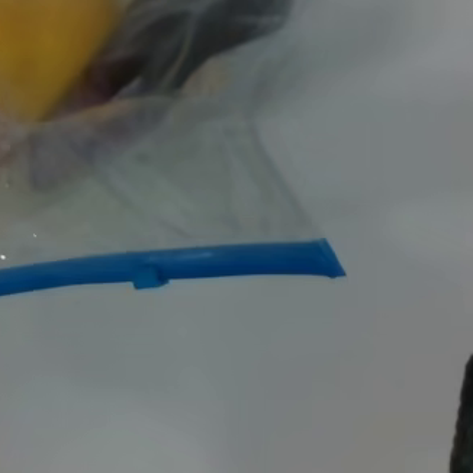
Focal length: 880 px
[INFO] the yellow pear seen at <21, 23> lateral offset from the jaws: 3.4 centimetres left.
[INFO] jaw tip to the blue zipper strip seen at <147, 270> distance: 18.6 centimetres.
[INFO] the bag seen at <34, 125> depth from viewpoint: 32.5 centimetres.
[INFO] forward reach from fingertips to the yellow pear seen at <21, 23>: 20.9 centimetres.
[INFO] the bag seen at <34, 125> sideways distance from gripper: 3.1 centimetres left.
